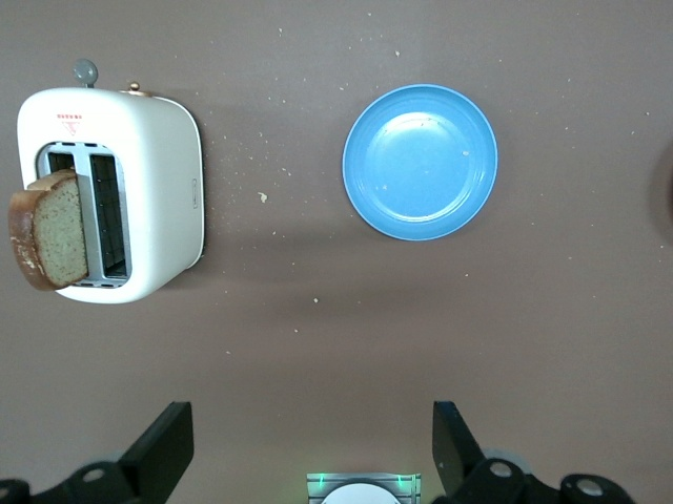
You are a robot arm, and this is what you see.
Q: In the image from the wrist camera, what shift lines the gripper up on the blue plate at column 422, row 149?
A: 11.7 cm right, 16.9 cm up
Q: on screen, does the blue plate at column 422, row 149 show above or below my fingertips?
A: Above
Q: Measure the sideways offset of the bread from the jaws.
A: 25.5 cm left
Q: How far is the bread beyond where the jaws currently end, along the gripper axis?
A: Approx. 20.7 cm
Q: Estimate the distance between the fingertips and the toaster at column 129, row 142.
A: Approx. 34.6 cm
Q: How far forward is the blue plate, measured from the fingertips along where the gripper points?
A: Approx. 38.6 cm
